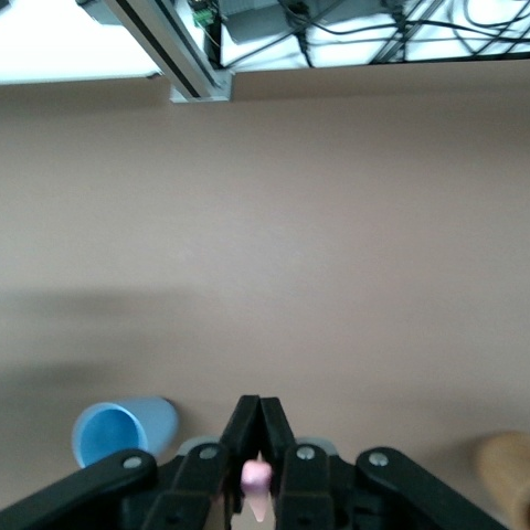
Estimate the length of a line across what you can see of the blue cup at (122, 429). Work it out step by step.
Actual size ≈ 11.8 cm
Edge pixels: (72, 437), (178, 422)
Size in pixels = √((178 − 72)² + (437 − 422)²) = 107 px
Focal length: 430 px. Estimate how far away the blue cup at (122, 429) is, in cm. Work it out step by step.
Distance from the camera = focal length × actual size / size in pixels = 430 × 11.8 / 107 = 47.4 cm
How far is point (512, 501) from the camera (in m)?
0.362
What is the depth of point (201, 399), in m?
0.532
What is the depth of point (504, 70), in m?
0.505
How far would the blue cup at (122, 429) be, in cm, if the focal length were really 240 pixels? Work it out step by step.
Distance from the camera = focal length × actual size / size in pixels = 240 × 11.8 / 107 = 26.5 cm
